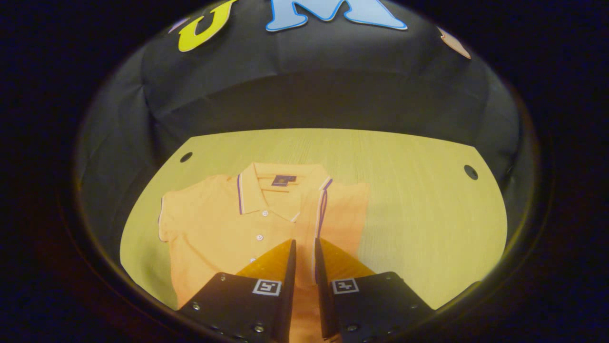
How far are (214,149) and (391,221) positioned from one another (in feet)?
1.61

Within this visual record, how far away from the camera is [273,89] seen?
1.131ft

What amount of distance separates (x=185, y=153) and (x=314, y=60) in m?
0.54

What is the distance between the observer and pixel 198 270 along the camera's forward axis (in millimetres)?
141

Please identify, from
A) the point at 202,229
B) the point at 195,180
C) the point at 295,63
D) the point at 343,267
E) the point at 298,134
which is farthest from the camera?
the point at 298,134

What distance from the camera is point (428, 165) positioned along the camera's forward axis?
260mm

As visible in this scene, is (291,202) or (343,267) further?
(291,202)

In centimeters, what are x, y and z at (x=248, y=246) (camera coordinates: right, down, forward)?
(-8.2, 11.6, 18.8)

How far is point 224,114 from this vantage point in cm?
42.9

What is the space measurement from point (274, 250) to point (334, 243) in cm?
8.9

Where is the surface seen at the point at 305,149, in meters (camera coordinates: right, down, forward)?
(0.001, -0.067, 0.348)

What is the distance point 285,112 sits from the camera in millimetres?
395

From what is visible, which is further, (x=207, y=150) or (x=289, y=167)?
(x=207, y=150)

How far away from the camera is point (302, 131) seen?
0.41 m

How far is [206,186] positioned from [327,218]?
267 mm

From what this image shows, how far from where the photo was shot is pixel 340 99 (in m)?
0.34

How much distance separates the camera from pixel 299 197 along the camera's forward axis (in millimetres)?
241

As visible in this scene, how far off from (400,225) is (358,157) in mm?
180

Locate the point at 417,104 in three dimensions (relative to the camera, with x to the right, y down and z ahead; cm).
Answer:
(29.5, -21.1, 27.9)

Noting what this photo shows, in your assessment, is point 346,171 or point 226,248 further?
point 346,171

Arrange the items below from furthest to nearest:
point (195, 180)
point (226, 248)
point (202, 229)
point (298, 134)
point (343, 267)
point (298, 134), point (195, 180), point (202, 229), point (226, 248), point (343, 267)

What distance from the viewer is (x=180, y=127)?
0.49m

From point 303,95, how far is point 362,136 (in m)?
0.20
